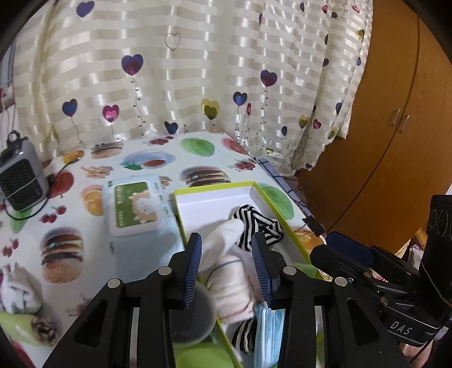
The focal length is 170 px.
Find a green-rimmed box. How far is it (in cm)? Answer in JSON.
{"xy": [215, 189], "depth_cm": 29.8}
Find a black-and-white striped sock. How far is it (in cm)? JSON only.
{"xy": [256, 224], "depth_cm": 25.0}
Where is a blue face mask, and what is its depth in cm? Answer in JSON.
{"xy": [268, 331], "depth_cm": 12.0}
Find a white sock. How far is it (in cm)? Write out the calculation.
Position in the image: (226, 246)
Edges: (208, 235), (226, 252)
Apparent size = √((226 - 208)² + (252 - 235)²) = 25 px
Physical size ≈ 2.8 cm
Distance from the camera = focal length × physical size / apparent size = 170 × 2.8 / 25 = 19.0 cm
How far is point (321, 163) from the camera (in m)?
0.870
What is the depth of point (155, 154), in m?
0.389
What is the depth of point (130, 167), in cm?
33.5
